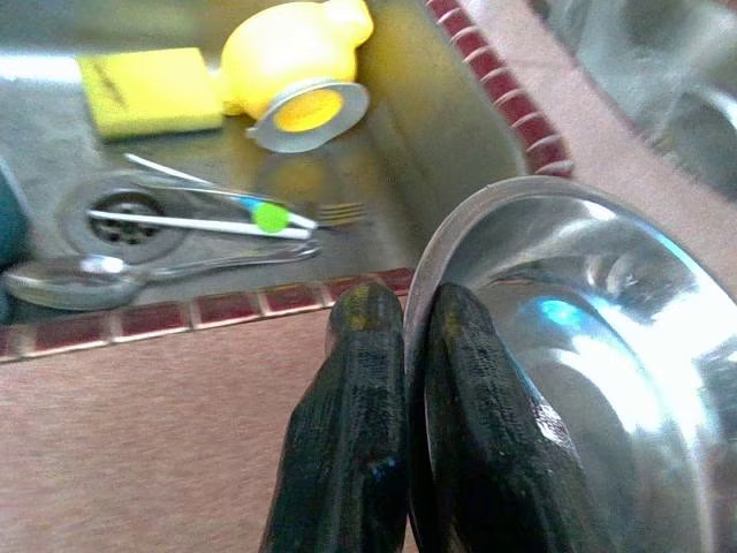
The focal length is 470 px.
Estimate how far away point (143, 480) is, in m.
0.130
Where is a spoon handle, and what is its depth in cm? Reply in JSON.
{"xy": [261, 256], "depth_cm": 32.5}
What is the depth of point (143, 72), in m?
0.338
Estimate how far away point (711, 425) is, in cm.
15.6
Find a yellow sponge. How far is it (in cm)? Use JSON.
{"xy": [159, 91], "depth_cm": 33.6}
